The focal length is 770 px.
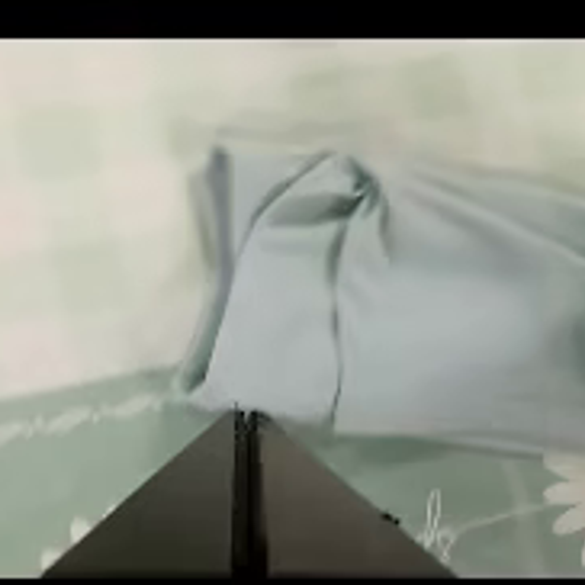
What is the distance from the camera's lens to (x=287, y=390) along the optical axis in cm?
44.3

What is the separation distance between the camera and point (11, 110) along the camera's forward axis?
42.0 centimetres

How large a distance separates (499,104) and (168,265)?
238mm

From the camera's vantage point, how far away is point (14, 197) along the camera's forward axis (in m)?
0.41

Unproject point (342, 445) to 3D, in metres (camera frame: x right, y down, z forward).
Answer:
(0.029, 0.089, 0.448)

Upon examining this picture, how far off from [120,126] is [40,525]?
8.76 inches

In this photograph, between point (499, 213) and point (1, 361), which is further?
point (499, 213)

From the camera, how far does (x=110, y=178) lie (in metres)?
0.43

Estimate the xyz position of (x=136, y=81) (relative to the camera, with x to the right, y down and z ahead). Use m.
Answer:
(-0.089, -0.120, 0.441)

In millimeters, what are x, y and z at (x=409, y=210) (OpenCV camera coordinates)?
(72, -50, 478)

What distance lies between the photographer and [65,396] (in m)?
0.41

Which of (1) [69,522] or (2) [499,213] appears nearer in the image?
(1) [69,522]

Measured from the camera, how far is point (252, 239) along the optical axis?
0.45 m

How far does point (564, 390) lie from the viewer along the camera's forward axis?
0.49 m

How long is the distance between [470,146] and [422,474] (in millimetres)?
206

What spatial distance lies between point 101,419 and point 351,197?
196mm

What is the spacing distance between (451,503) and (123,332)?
219 millimetres

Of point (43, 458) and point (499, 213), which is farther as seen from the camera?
point (499, 213)

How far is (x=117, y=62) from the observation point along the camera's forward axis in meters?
0.44

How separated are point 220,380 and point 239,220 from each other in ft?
0.31

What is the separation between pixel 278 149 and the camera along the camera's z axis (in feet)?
1.51
